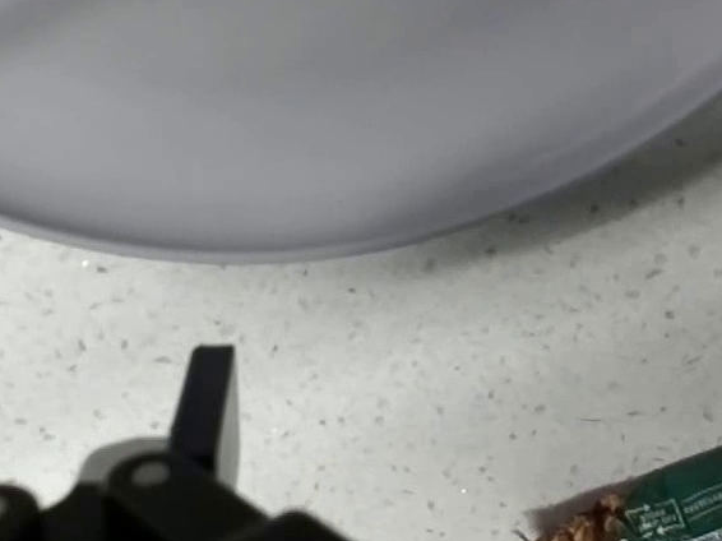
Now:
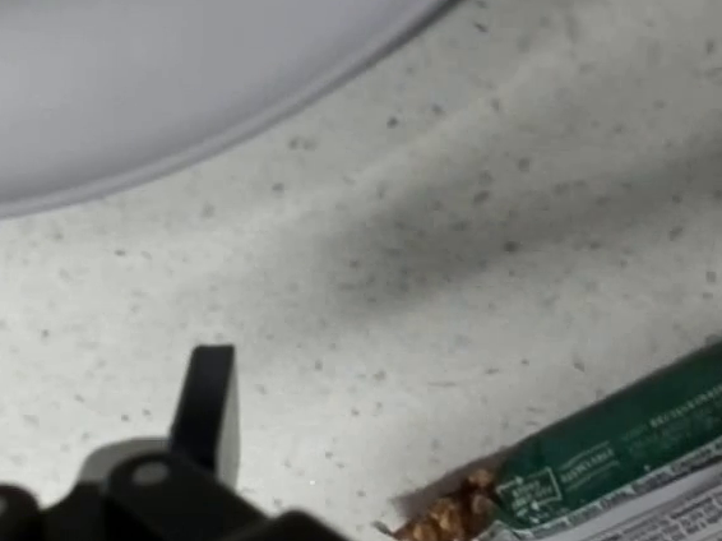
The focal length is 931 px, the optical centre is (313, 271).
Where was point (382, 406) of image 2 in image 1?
[536, 433]
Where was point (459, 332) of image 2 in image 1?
[613, 379]
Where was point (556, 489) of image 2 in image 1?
[680, 518]
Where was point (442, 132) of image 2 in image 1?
[632, 219]
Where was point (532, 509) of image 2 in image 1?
[657, 533]
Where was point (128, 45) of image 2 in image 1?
[406, 136]
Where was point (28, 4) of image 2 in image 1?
[335, 98]
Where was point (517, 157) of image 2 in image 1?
[689, 244]
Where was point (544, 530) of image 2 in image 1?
out of view
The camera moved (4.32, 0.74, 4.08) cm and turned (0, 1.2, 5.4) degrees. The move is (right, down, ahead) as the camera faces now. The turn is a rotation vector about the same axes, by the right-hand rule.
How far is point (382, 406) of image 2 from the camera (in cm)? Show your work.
In image 1: (536, 433)
Lens distortion: small
With the camera's turn undone = (536, 433) rotated by (0, -1.2, -5.4) degrees = (530, 412)
Disparity in x = 530 − 382 = 148 px
Pixels from centre = 530 − 313 = 217 px
Depth = (focal length × move right − pixels from centre × move ahead) / disparity = (931 × 4.32 − 217 × 4.08) / 148 = (4021.92 − 885.36) / 148 = 3136.56 / 148 = 21.2 cm
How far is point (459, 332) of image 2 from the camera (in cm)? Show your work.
In image 1: (613, 379)
Lens distortion: small
With the camera's turn undone = (613, 379) rotated by (0, -1.2, -5.4) degrees = (600, 351)
Disparity in x = 600 − 459 = 141 px
Pixels from centre = 600 − 313 = 287 px
Depth = (focal length × move right − pixels from centre × move ahead) / disparity = (931 × 4.32 − 287 × 4.08) / 141 = (4021.92 − 1170.96) / 141 = 2850.96 / 141 = 20.2 cm
